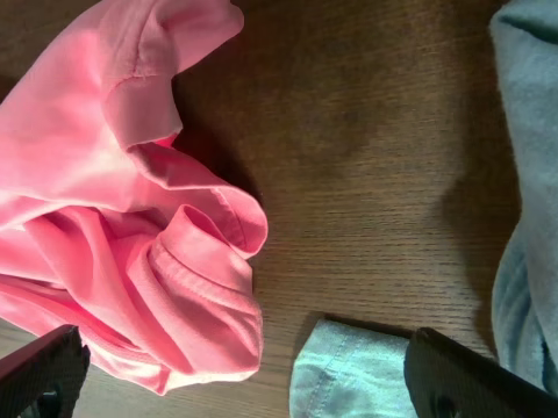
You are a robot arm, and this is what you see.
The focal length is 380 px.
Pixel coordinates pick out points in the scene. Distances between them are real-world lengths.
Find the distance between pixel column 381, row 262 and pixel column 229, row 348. The actual distance between pixel column 381, row 262 and pixel column 229, row 348 is close to 68mm.
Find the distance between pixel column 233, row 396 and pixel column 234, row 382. The actual distance between pixel column 233, row 396 and pixel column 234, row 382 is close to 11mm.
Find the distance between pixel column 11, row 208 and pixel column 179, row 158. The actual distance between pixel column 11, row 208 and pixel column 179, row 158 is close to 83mm.
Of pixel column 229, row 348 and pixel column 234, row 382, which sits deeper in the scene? Between pixel column 234, row 382 and pixel column 229, row 348, the one that lies farther from the camera is pixel column 234, row 382.
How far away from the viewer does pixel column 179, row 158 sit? From the lens, pixel column 179, row 158 is about 136mm away.
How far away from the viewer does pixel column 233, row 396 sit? Pixel column 233, row 396 sits 205mm from the camera.
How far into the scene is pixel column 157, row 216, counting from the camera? From the lens, pixel column 157, row 216 is about 152mm away.
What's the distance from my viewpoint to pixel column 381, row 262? The estimated depth of pixel column 381, row 262 from the camera is 147mm.
